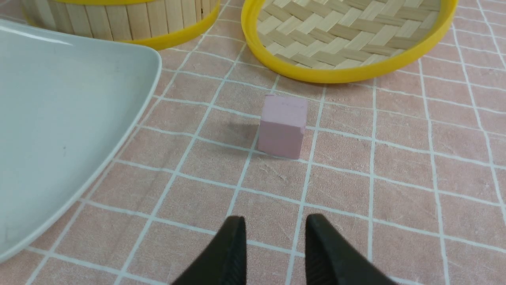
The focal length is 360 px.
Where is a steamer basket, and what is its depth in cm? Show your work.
Position in the image: (157, 24)
Edge pixels: (31, 24), (212, 24)
Apparent span = 212 − 31 = 181 px
Actual span ≈ 19.0 cm
Depth = focal length × actual span ÷ apparent span = 360 × 19.0 ÷ 181 = 37.8 cm
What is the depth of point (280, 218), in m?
0.24
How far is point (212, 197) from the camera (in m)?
0.25
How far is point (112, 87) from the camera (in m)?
0.32
